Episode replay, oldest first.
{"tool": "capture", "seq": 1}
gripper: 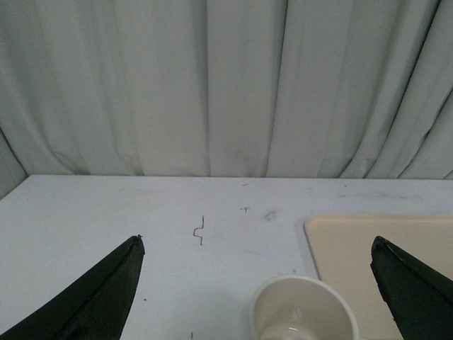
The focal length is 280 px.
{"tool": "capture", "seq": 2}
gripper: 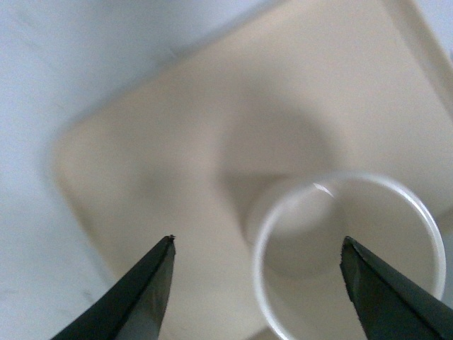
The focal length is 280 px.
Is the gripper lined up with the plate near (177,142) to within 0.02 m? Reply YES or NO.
NO
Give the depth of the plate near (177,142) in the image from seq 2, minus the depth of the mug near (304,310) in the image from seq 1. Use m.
-0.093 m
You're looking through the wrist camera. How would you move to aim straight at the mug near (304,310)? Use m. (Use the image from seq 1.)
right by 0.076 m, then down by 0.213 m
